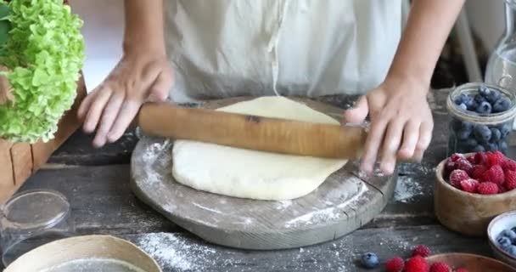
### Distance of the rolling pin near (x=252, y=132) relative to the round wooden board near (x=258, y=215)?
Estimated: 0.4 feet.

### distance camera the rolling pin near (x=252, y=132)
Maybe 4.8 feet.

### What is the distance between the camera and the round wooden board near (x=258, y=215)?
Around 4.5 feet.

